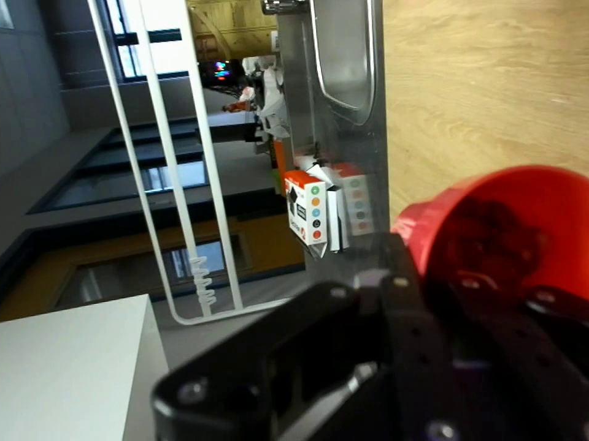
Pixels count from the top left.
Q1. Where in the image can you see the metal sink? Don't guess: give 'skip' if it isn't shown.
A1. (346, 37)

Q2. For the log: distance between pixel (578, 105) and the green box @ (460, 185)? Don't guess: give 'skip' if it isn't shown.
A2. skip

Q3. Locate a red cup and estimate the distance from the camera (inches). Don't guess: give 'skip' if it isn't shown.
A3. (585, 227), 6.4 inches

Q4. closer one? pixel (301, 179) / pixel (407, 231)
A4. Pixel (407, 231)

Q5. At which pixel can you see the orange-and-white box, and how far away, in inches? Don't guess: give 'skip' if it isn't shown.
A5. (308, 211), 43.6 inches

